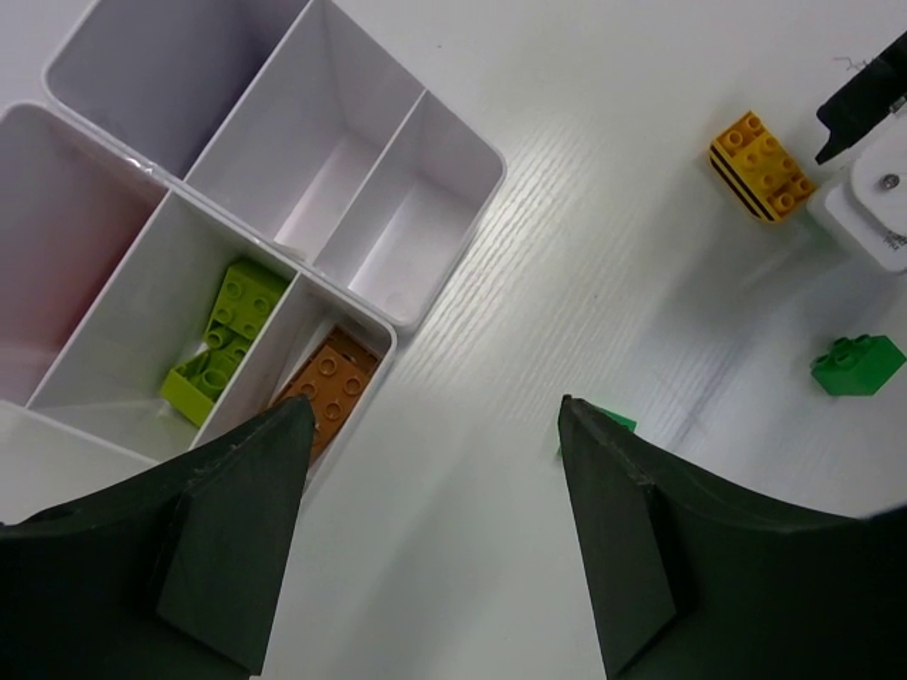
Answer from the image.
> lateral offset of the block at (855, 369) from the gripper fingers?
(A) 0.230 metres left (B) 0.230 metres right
B
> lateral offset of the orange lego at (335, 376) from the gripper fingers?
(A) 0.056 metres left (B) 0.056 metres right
A
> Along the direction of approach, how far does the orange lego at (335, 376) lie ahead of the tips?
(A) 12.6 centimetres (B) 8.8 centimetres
B
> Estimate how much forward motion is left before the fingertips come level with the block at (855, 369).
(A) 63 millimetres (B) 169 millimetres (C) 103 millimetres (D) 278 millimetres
C
